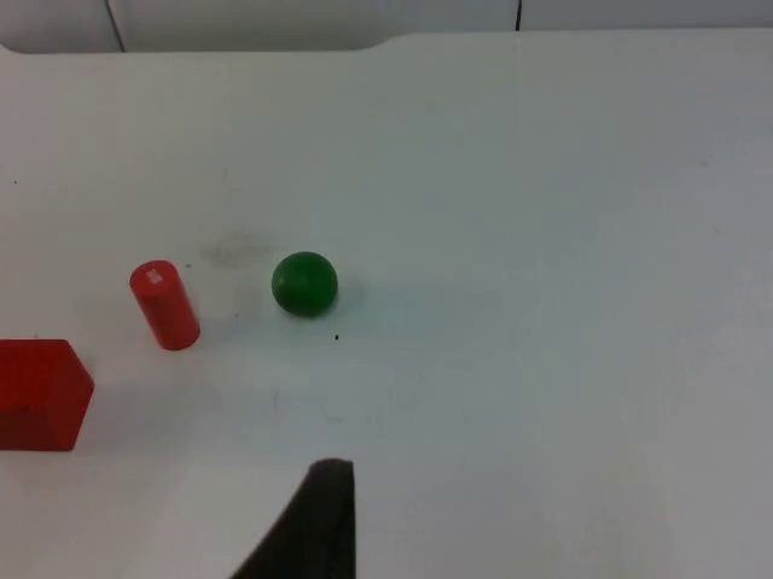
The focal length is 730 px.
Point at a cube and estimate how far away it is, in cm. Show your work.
Location: (39, 393)
Edge pixels: (47, 339), (47, 450)
Span in pixels = 450 - 339 = 111 px
Actual span: about 6.6 cm
Distance = focal length * actual span / span in pixels = 730 * 6.6 / 111 = 43.4 cm
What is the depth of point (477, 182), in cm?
58.2
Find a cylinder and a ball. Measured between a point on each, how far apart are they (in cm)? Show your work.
Cylinder: at (164, 304), depth: about 45.0 cm
Ball: at (304, 284), depth: about 47.4 cm
Difference in the image plane: about 8.3 cm
Depth difference = 47.4 - 45.0 = 2.4 cm
Straight-line distance = sqrt(difference in the image plane^2 + depth difference^2) = sqrt(8.3^2 + 2.4^2) = 8.6 cm
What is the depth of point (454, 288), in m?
0.511
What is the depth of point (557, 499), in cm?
40.9
